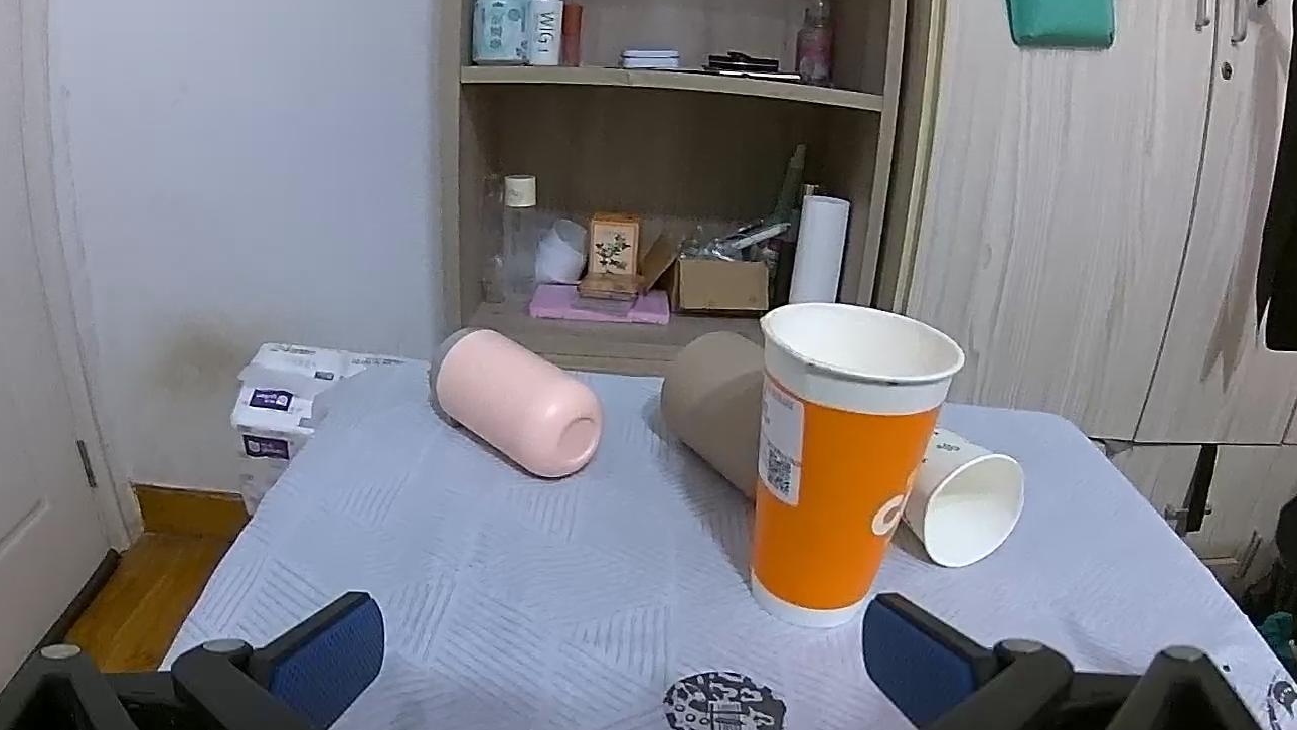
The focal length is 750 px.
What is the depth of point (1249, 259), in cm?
69.1
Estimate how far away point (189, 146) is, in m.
1.072
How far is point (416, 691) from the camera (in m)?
0.279
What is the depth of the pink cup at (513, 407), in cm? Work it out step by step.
True size ~ 5.8 cm
Edges: (490, 444), (543, 359)
Size in pixels = sqrt((543 - 490)**2 + (444 - 359)**2) = 100 px
Distance = focal length * true size / size in pixels = 750 * 5.8 / 100 = 43.5 cm
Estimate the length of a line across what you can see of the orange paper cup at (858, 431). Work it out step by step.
True size ~ 14.6 cm
Edges: (851, 619), (863, 307)
Size in pixels = sqrt((863 - 851)**2 + (619 - 307)**2) = 312 px
